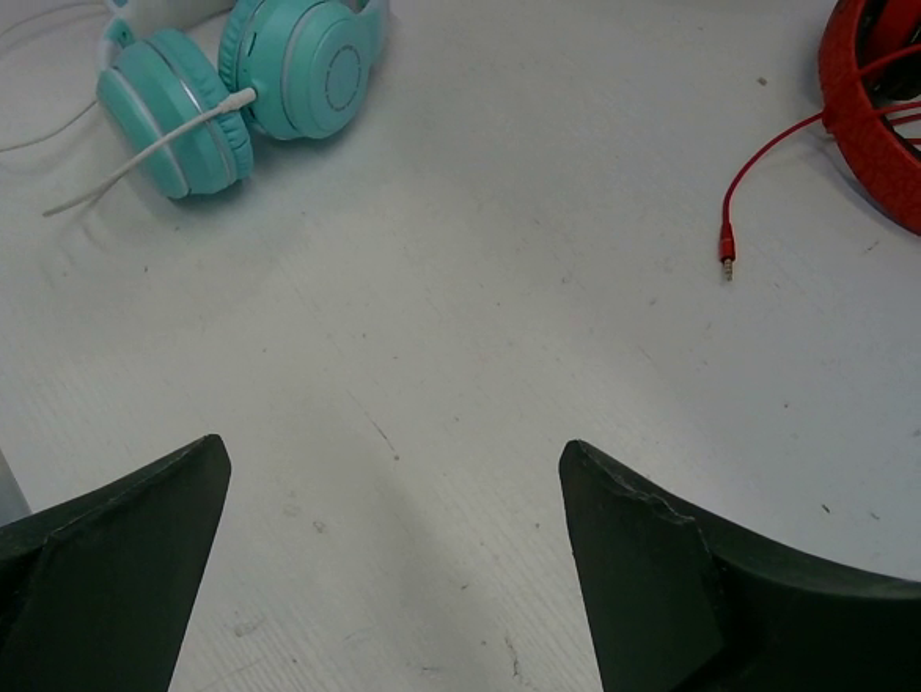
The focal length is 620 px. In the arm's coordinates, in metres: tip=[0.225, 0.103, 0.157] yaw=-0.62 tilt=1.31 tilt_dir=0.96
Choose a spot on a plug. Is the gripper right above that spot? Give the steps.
Plug: pixel (725, 252)
Spot straight below the gripper: (403, 552)
Error right in the image ≈ 0.171 m
Error up in the image ≈ 0.158 m
Image right, in the arm's axes = (cos(yaw), sin(yaw)) = (cos(-0.62), sin(-0.62)) = (0.814, -0.581)
Image up, in the arm's axes = (-sin(yaw), cos(yaw)) = (0.581, 0.814)
Move = error right · image right + error up · image up = 0.171 · (0.814, -0.581) + 0.158 · (0.581, 0.814) = (0.231, 0.029) m
Goal = tip + move = (0.225, 0.103) + (0.231, 0.029) = (0.456, 0.132) m
Length of the move = √(0.231² + 0.029²) = 0.233 m
Lined up (within 0.02 m)? 0.233 ≥ 0.02, so no
